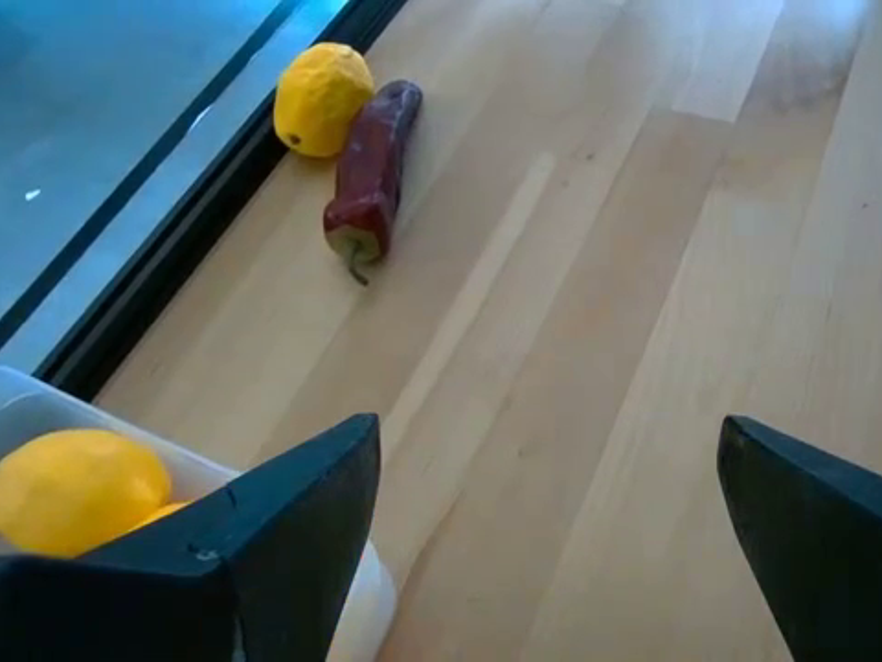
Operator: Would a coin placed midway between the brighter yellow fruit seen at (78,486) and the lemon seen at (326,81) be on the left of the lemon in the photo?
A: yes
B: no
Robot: A
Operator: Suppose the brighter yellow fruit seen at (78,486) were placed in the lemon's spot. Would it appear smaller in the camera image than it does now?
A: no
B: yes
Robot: B
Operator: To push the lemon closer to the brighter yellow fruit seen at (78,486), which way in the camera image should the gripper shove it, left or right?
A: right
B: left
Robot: B
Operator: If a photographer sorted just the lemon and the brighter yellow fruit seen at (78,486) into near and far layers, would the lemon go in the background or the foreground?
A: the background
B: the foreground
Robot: A
